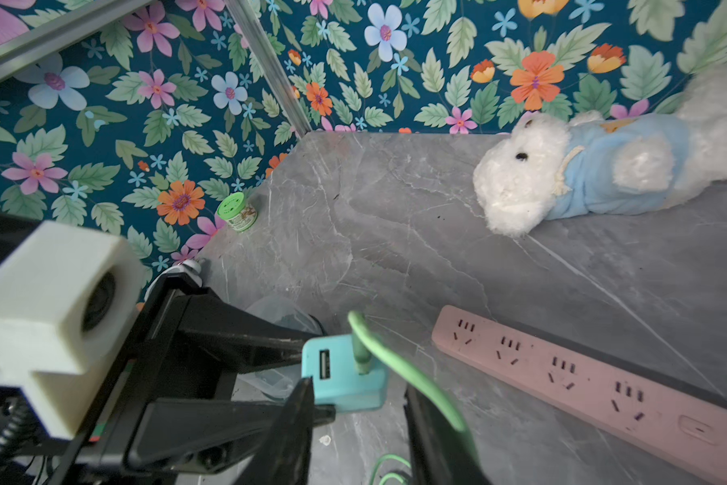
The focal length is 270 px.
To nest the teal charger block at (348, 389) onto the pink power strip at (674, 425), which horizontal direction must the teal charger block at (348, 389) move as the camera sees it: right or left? right
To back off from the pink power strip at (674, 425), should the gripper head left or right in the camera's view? left
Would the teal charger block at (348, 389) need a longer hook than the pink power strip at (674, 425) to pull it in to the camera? no
